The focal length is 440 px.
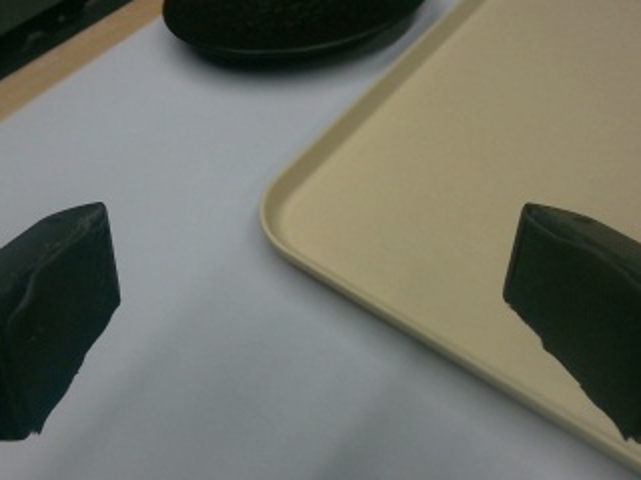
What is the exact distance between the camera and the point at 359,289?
19.0cm

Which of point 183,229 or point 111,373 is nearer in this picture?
point 111,373

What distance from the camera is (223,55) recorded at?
305mm

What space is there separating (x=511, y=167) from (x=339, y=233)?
3.81 inches

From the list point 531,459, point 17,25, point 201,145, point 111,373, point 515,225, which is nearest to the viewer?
point 531,459

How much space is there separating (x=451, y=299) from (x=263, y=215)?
0.090m

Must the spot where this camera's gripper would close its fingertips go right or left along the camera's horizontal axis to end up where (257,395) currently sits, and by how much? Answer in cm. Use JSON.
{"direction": "left", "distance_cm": 2.5}

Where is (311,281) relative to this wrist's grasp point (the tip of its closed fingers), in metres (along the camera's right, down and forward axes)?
(-0.005, 0.012, 0.082)

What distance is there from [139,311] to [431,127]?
18.5cm

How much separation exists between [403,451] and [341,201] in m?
0.116

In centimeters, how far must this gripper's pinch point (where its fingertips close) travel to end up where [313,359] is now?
7.3

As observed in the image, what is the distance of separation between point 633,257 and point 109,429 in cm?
17.1

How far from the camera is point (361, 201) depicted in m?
0.219

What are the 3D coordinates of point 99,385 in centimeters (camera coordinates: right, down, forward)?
(-9.1, 6.0, 17.0)

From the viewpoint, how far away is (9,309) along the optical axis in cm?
5.7

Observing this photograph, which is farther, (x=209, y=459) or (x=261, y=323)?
(x=261, y=323)

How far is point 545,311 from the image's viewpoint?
0.086m

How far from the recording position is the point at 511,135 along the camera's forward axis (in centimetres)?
24.4

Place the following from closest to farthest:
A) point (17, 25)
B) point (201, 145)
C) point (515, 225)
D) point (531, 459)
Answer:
point (531, 459) < point (515, 225) < point (201, 145) < point (17, 25)

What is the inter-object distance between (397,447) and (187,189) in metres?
0.164

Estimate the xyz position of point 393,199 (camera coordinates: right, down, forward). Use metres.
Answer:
(0.036, -0.020, 0.219)

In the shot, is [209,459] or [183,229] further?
[183,229]

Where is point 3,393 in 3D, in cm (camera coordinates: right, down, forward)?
(-4.6, 2.2, 5.8)

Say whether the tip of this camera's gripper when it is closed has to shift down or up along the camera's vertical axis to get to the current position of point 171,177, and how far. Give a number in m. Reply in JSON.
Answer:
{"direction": "up", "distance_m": 0.043}

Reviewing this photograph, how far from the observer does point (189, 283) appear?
197 millimetres

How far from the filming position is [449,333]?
176mm

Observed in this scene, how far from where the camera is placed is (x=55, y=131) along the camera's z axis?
27.7 cm
